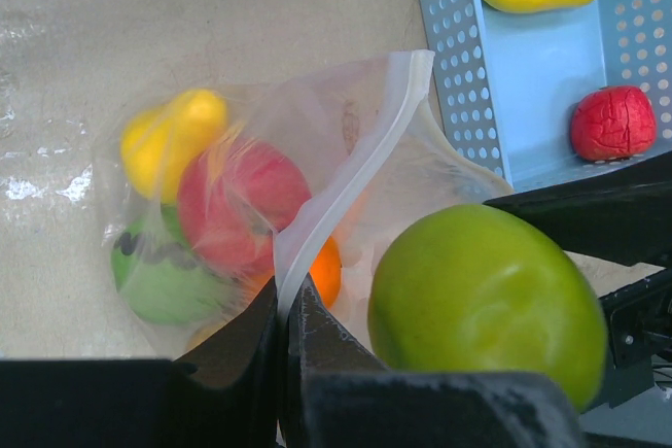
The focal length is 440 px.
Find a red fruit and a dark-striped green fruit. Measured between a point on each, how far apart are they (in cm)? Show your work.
Red fruit: at (611, 122), depth ≈ 38.1 cm
Dark-striped green fruit: at (155, 273), depth ≈ 26.6 cm
Gap in the image plane ≈ 37.2 cm
Depth gap = 38.1 − 26.6 = 11.5 cm
Straight-line distance = √(gap in the image plane² + depth gap²) = √(37.2² + 11.5²) = 38.9 cm
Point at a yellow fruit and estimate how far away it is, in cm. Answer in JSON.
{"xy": [171, 139], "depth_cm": 26.4}
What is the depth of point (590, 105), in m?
0.40
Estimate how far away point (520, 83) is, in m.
0.41
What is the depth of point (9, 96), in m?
0.30
